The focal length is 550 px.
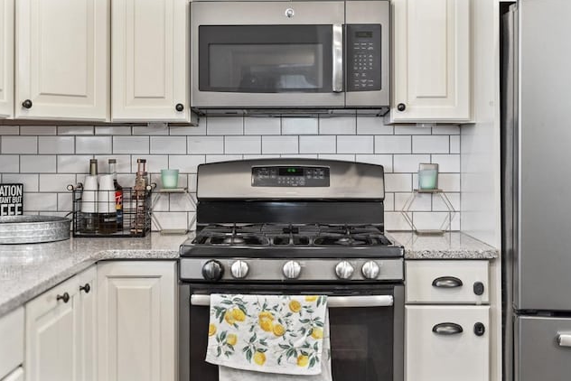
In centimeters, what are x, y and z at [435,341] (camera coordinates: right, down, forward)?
(56, 57, 207)

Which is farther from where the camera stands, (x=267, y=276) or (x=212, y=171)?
(x=212, y=171)

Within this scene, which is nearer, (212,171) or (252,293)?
(252,293)

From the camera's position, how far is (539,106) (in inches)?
76.1

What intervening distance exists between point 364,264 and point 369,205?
57cm

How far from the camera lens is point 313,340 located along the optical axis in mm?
1928

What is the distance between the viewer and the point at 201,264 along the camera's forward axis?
2028 millimetres

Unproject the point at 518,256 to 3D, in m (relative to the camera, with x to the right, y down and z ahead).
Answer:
(0.82, 0.23, 1.95)

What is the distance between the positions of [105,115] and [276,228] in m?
0.88

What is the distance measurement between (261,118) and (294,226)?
0.54 m

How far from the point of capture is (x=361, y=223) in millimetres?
2525

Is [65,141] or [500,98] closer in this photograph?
[500,98]

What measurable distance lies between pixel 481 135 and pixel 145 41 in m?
1.46

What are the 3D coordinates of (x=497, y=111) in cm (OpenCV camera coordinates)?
(80, -30, 208)

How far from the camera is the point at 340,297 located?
1.99 m

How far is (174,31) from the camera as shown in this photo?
2329mm

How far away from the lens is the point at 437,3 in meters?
2.31

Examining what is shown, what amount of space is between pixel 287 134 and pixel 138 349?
3.88ft

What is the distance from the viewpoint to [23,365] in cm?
144

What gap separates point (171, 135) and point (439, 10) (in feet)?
4.37

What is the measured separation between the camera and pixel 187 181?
265 centimetres
